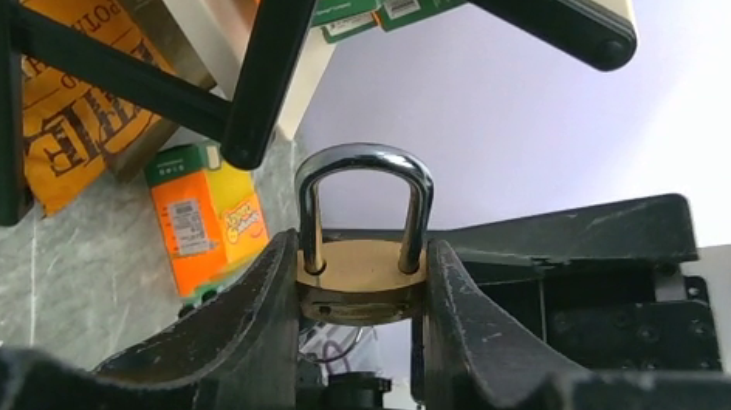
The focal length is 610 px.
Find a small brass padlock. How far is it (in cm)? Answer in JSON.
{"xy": [356, 282], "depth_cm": 10.9}
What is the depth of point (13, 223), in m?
0.422
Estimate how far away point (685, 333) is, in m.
0.185
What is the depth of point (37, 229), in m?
0.456
